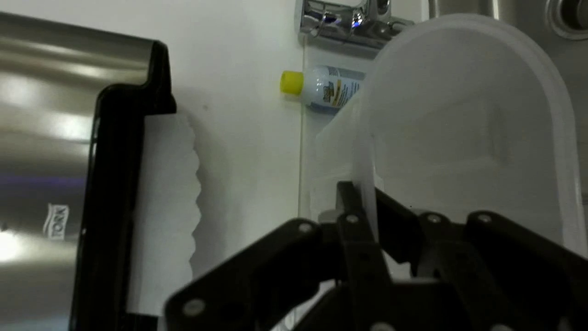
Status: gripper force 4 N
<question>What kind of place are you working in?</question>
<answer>I'm at a sink area with a chrome faucet and a paper towel dispenser.</answer>
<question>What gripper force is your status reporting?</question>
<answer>The reported gripper force is 4 N.</answer>
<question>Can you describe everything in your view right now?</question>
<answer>My black gripper is at the bottom, at the edge of a translucent white plastic container. Behind it are a chrome faucet, part of a metal sink and a small bottle with a yellow cap. On the left is a metal and black Tork dispenser with a white paper towel sticking out.</answer>
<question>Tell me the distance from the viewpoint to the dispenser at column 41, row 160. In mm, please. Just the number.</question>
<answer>231</answer>
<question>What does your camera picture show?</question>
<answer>It shows my black gripper at a translucent plastic container near a sink, with a yellow-capped bottle, a faucet and a paper towel dispenser around it.</answer>
